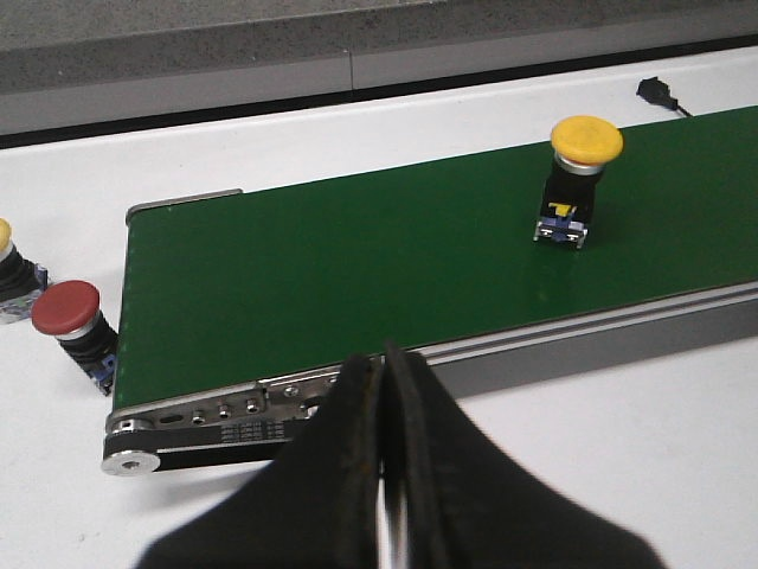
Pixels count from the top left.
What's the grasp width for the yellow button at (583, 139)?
roughly 0.036m
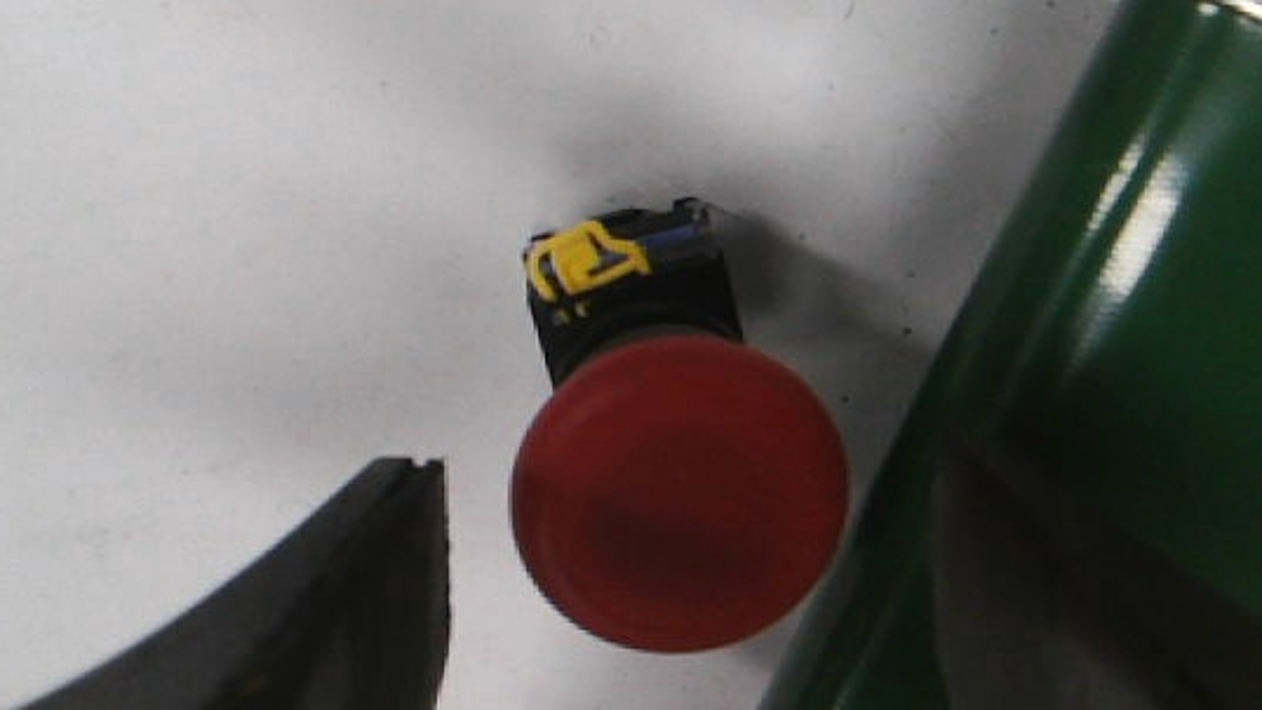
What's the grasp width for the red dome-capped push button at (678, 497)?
roughly 0.038m
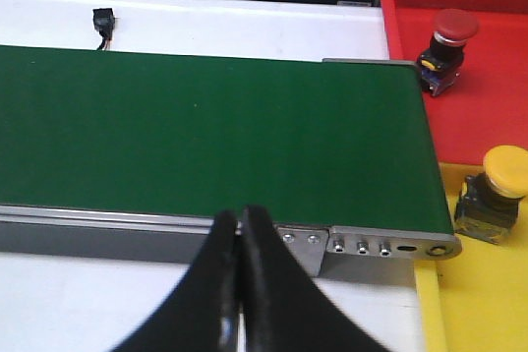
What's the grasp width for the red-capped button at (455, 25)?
roughly 0.036m
